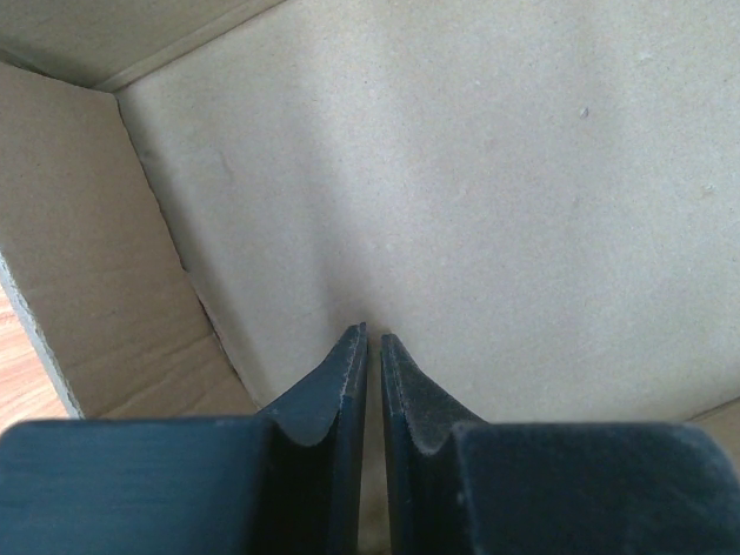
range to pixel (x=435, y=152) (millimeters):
144
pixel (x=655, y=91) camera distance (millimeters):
140
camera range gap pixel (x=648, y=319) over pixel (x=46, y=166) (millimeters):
42
